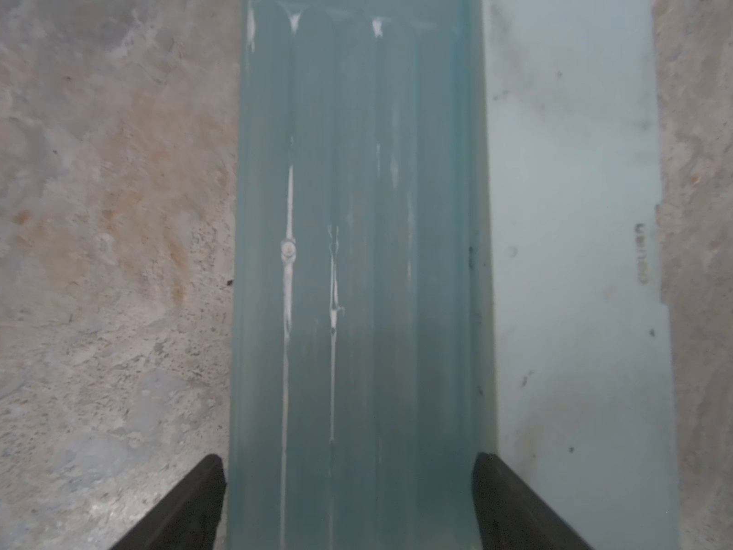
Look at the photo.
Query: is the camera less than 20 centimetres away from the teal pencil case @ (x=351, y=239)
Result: yes
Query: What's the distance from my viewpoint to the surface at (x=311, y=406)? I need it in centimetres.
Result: 10.2
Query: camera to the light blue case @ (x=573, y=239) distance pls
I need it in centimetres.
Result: 11.3
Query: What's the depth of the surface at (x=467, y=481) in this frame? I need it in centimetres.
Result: 10.8
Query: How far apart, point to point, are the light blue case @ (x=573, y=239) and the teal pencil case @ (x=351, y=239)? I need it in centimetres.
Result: 7.8
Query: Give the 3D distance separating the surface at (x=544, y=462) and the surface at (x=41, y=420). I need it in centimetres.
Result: 16.0
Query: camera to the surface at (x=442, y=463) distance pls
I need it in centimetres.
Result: 10.7
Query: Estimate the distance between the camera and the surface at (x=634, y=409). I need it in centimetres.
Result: 10.3
